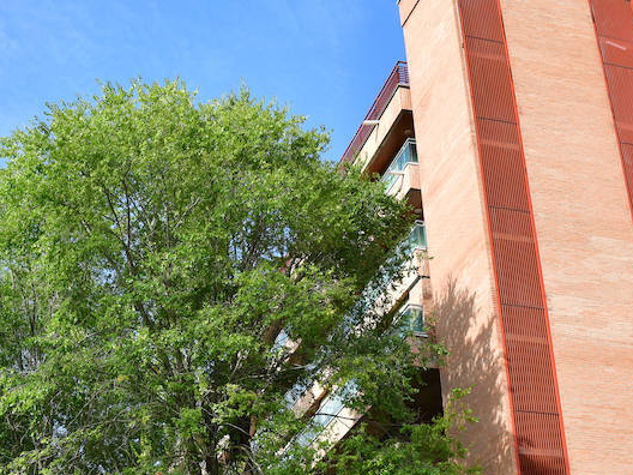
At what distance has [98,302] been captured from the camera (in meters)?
21.6

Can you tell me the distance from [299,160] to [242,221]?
8.40 ft

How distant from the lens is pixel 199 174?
2198 cm

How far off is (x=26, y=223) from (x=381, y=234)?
8657 mm

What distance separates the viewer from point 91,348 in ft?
66.9

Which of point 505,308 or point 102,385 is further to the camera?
point 505,308

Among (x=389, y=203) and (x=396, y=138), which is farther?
(x=396, y=138)

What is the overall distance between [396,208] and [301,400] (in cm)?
540

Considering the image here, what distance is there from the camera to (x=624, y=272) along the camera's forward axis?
1067 inches

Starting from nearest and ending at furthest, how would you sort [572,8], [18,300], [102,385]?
[102,385] < [18,300] < [572,8]

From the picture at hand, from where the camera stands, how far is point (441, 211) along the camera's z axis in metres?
28.2

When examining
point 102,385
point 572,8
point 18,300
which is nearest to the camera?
point 102,385

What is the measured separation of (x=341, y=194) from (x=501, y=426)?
6.71m

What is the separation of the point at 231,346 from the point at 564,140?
13.3m

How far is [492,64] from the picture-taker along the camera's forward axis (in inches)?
1132

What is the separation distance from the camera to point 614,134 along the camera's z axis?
29136 mm

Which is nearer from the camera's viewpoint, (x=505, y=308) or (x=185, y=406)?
(x=185, y=406)

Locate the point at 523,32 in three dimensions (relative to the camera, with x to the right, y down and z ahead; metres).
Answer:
(5.76, -5.67, 29.72)

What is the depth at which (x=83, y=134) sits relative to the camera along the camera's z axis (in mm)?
21587

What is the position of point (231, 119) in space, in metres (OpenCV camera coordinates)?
(-1.95, -2.65, 23.21)

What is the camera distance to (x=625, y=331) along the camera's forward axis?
26270 mm

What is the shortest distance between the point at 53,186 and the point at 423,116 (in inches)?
496

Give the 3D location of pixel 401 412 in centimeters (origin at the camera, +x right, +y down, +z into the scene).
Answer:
(179, 370, 2120)
